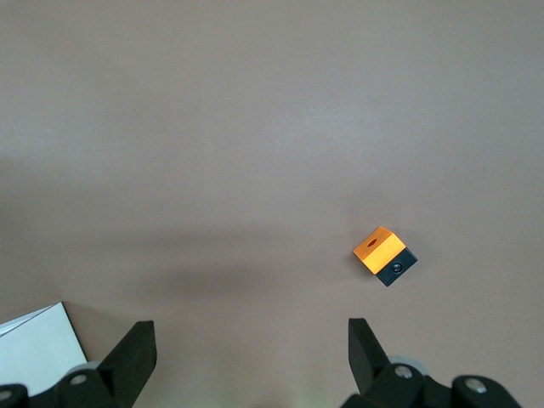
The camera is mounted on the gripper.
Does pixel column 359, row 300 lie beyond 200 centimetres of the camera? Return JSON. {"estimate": false}
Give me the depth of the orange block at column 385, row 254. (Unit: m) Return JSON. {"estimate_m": 0.553}
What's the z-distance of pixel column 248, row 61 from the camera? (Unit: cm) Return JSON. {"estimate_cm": 59.2}
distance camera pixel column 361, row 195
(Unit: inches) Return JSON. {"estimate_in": 24.2}
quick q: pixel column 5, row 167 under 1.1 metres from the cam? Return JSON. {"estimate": true}
